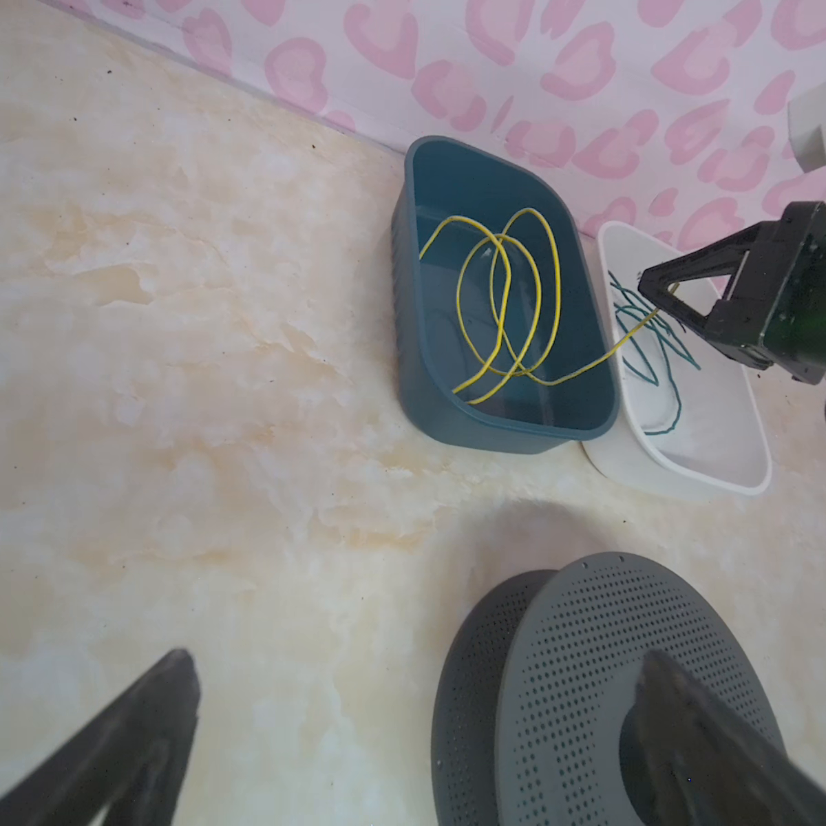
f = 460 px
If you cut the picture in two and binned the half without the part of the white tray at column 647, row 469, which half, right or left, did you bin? left
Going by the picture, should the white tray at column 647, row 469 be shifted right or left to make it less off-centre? left
